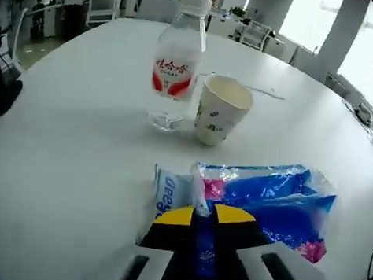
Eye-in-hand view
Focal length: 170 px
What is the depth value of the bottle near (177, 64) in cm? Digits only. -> 15.5
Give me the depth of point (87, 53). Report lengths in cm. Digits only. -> 35.5
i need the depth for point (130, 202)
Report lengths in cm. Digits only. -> 15.9
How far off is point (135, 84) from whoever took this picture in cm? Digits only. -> 29.7
